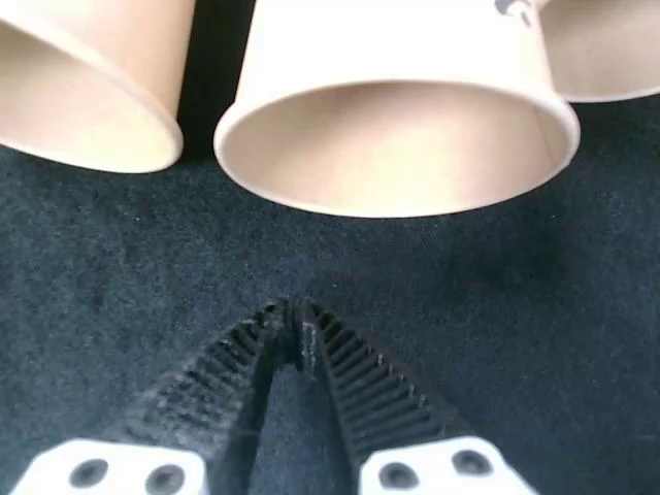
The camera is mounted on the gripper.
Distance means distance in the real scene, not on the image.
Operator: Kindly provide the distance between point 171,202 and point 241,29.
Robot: 70 millimeters
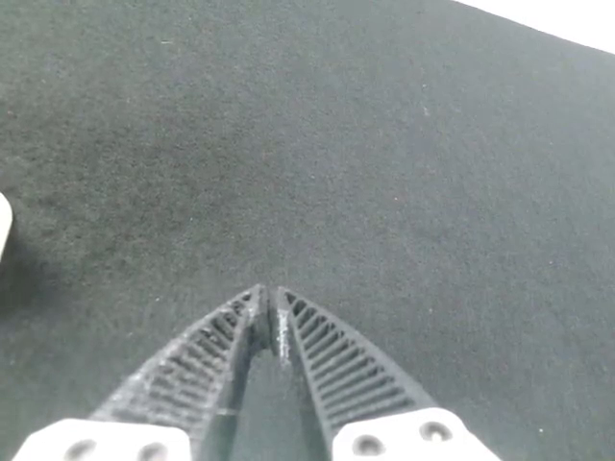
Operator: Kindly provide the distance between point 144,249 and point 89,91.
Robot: 94 millimeters
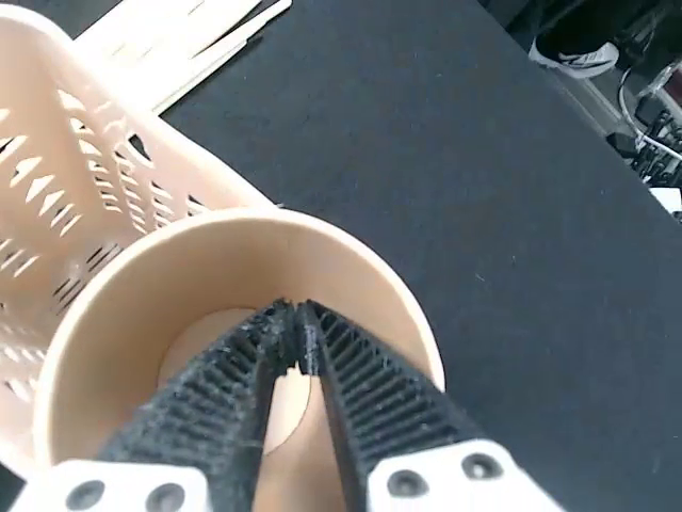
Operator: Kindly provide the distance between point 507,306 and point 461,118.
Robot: 136 millimeters
